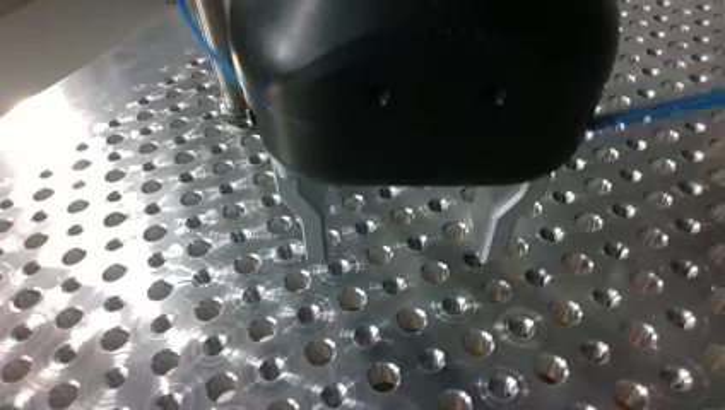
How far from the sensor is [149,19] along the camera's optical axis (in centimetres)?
33.2

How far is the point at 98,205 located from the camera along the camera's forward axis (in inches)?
8.10

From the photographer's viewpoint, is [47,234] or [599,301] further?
[47,234]

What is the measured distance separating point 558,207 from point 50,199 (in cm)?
19.8

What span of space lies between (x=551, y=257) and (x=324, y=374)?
82 mm

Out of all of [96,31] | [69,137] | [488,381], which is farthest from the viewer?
[96,31]

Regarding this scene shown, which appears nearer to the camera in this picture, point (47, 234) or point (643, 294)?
point (643, 294)

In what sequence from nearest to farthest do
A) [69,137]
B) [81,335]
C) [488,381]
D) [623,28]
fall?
[488,381] → [81,335] → [69,137] → [623,28]

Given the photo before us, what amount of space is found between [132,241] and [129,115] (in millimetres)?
90

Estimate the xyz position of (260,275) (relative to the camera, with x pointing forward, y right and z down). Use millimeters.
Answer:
(174, -36, 18)

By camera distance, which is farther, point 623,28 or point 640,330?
point 623,28

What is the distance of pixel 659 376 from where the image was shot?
0.453 ft

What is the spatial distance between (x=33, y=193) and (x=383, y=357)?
0.164 meters

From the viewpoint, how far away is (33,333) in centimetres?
16.4

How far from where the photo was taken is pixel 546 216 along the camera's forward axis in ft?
0.599

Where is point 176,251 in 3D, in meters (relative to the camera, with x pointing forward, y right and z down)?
(0.185, -0.068, 0.011)

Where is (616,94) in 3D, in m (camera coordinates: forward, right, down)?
(0.233, 0.111, -0.056)

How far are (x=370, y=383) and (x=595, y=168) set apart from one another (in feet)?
0.398

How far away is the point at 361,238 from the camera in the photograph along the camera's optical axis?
0.597 feet

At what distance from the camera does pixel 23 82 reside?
0.930ft

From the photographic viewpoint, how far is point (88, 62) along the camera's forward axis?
0.295 meters

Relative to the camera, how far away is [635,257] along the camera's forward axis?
0.167 m

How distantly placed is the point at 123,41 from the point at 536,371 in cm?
29.3
